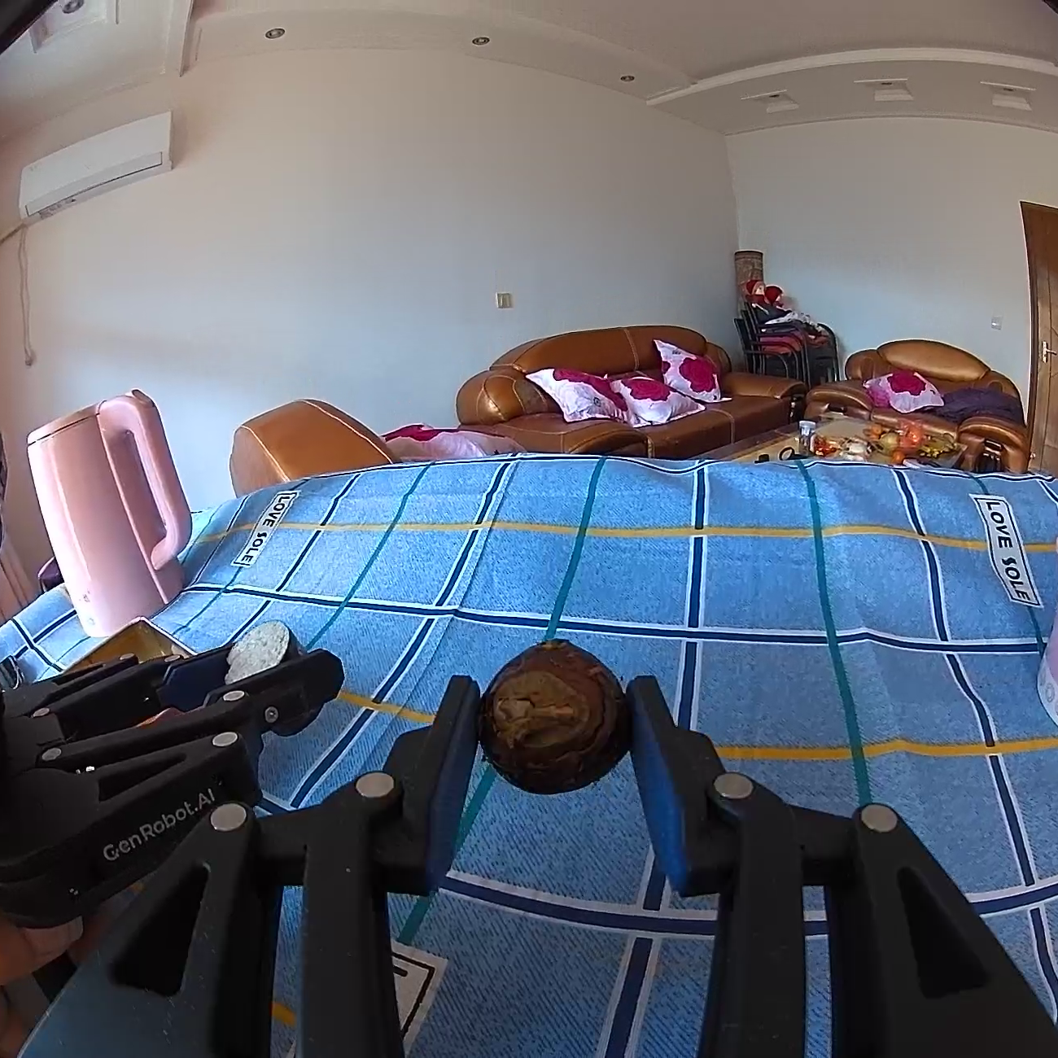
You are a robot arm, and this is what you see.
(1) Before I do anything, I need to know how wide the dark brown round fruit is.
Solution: 0.035 m
